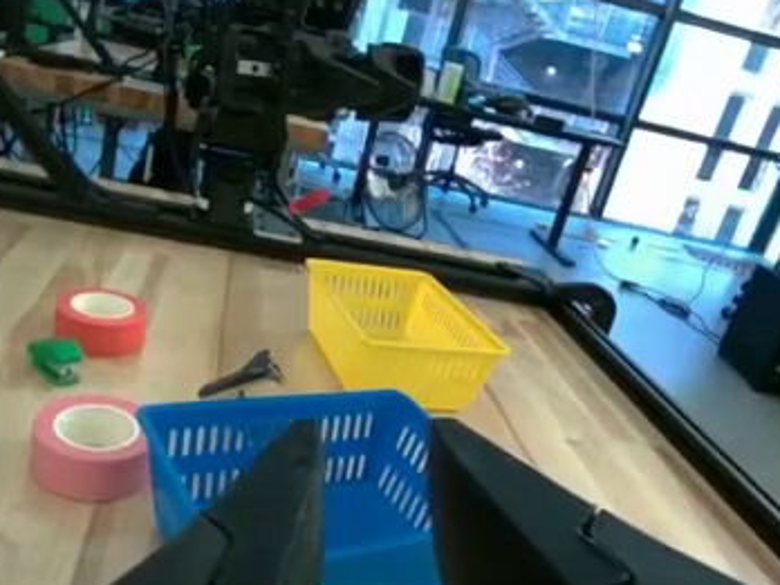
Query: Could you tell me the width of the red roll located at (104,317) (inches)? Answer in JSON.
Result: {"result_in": 2.4}
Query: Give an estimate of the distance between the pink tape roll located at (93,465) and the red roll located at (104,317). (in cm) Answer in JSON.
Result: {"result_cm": 16.4}
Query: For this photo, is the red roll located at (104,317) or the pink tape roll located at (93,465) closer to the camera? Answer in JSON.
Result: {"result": "pink tape roll"}
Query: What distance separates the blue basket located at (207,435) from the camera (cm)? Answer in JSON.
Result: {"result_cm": 35.5}
